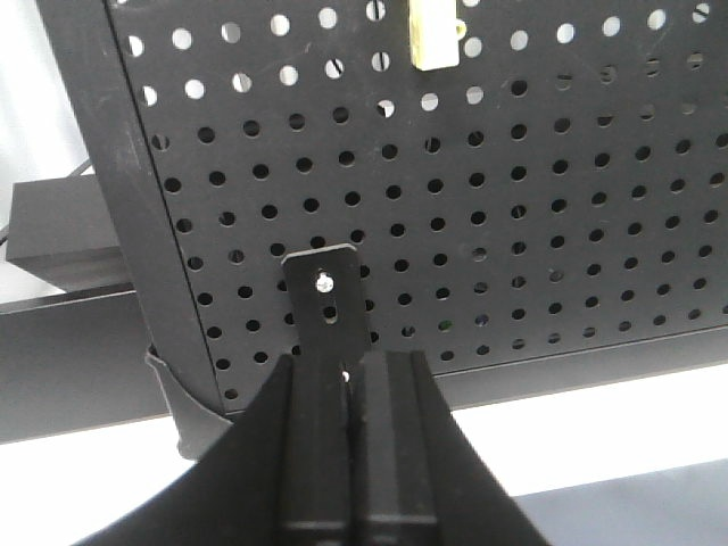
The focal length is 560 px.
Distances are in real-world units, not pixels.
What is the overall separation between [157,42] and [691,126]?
0.189 m

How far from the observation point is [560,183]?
212 mm

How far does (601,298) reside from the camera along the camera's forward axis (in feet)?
0.777

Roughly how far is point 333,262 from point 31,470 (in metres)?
0.180

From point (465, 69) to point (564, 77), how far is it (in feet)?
0.119

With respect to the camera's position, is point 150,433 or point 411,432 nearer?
point 411,432

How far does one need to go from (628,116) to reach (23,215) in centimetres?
25.6

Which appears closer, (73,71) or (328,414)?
(328,414)

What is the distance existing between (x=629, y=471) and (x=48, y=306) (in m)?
0.263

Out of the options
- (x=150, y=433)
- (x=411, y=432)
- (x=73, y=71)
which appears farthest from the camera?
(x=150, y=433)

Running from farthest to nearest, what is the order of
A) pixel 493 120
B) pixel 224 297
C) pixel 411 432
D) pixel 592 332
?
pixel 592 332 > pixel 224 297 > pixel 493 120 > pixel 411 432

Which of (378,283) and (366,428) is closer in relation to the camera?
(366,428)

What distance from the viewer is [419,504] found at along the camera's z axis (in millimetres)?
69

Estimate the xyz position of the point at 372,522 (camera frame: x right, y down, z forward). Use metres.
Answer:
(0.002, 0.033, 0.068)

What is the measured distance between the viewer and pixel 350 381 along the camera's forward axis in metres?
0.101

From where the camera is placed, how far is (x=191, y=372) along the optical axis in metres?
0.234

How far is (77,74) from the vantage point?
18.1 cm

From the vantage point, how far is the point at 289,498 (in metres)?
0.071

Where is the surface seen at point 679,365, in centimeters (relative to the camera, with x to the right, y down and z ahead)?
(14.9, 5.4, 25.8)

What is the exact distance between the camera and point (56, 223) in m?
0.255

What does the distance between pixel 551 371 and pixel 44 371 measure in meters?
0.231

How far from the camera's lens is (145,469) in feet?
0.840

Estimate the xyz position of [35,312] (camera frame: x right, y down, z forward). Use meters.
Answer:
(-0.139, 0.028, 0.247)
